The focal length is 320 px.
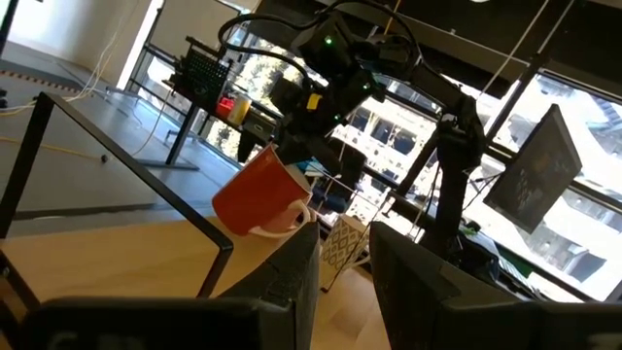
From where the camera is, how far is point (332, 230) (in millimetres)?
662

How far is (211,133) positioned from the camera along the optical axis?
3719mm

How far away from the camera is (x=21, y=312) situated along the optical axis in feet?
0.745

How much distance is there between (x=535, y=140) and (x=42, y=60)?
4.371 metres

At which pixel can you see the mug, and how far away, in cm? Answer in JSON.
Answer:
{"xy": [259, 192], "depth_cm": 43.4}

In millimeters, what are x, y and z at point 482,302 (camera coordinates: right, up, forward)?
(30, -22, 56)

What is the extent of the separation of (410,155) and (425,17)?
1239 millimetres

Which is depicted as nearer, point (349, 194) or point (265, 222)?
point (265, 222)

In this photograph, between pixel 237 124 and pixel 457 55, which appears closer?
pixel 237 124

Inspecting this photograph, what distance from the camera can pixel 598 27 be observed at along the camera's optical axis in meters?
2.378

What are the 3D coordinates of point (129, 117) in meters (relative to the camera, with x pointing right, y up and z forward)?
(-2.024, 0.673, 3.434)

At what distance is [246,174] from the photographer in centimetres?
44.1

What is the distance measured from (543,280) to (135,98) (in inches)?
182.54

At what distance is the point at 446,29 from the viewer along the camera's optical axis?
8.959 feet

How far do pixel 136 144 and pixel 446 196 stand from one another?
296.2cm

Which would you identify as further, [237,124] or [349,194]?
[349,194]

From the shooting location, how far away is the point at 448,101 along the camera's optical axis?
0.530 meters

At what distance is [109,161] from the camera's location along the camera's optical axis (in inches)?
92.63
